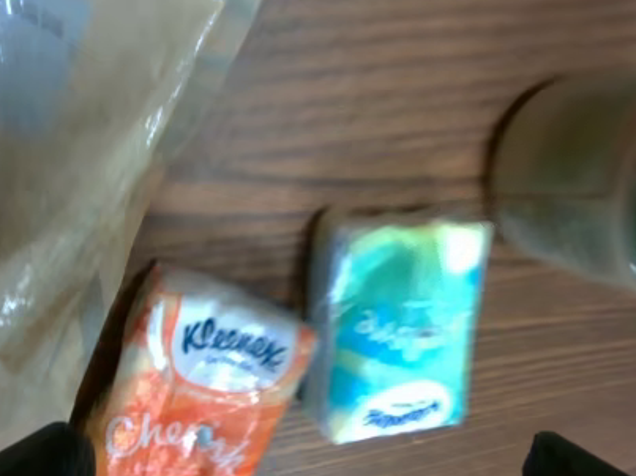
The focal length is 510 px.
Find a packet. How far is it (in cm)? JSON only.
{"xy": [218, 350], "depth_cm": 13.9}
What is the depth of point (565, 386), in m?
0.234
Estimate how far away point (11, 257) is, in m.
0.146
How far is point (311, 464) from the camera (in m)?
0.200
